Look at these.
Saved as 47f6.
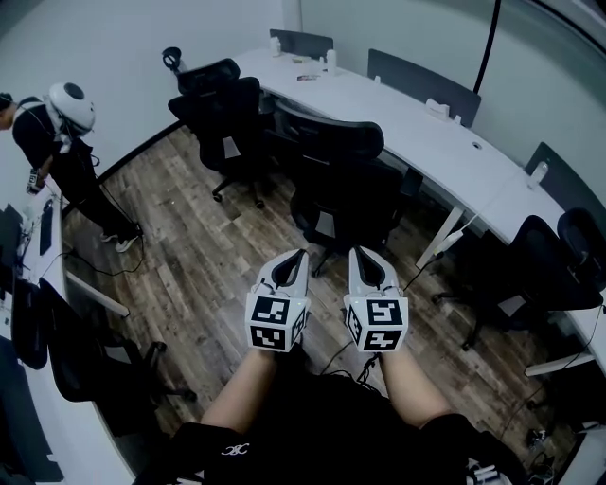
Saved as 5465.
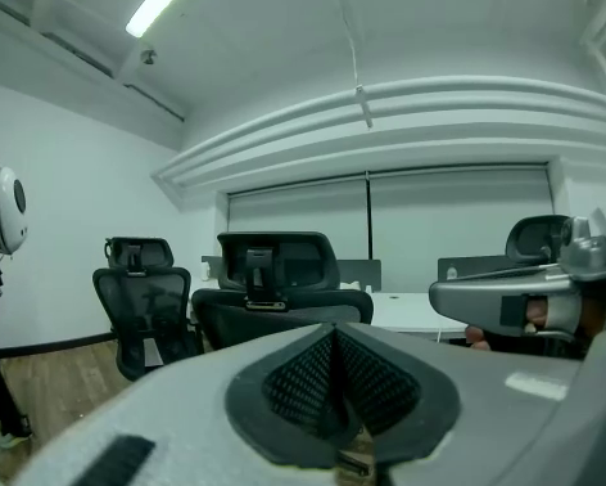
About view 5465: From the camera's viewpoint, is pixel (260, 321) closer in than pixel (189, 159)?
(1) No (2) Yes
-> (2)
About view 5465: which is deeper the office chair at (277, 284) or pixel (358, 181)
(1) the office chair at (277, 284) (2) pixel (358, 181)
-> (2)
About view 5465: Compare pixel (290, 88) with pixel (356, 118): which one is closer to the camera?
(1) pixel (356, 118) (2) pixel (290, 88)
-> (1)
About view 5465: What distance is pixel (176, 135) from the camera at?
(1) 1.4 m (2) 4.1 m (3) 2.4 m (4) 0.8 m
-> (3)
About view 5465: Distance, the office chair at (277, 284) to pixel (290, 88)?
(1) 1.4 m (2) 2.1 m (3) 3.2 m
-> (2)
